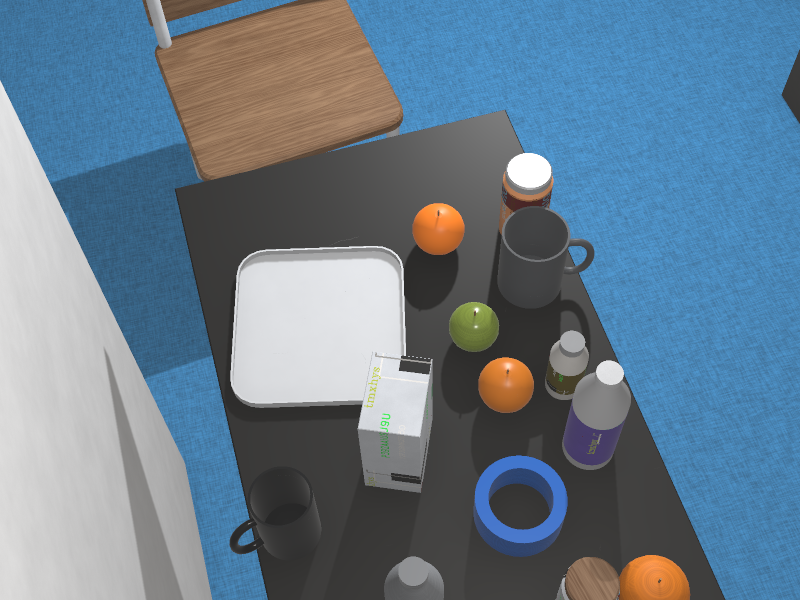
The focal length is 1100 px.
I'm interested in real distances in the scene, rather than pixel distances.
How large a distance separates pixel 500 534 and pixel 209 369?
4.406ft

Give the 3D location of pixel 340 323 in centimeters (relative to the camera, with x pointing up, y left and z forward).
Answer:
(-3.1, 7.9, 145.9)

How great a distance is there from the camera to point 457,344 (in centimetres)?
141.1

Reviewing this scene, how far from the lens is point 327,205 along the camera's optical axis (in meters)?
1.565

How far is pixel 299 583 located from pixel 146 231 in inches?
61.84

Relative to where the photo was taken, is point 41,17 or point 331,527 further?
point 41,17

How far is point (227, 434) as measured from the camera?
2.392m

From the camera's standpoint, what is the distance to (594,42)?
297.6 centimetres

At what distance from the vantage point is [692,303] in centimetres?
253.8

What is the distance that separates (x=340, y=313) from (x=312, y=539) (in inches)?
12.76

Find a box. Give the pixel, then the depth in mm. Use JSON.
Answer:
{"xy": [396, 421], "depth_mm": 1205}

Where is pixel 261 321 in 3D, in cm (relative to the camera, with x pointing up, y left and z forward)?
(-2.9, 18.5, 146.3)

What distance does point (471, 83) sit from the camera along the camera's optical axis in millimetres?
2909

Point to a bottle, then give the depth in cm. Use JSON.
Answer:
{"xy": [566, 365], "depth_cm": 132.6}

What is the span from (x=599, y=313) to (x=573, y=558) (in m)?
1.297

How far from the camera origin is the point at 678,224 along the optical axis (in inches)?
104.52

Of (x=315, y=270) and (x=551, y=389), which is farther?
(x=315, y=270)

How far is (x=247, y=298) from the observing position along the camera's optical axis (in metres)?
1.483

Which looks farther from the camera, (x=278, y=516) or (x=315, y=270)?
(x=315, y=270)
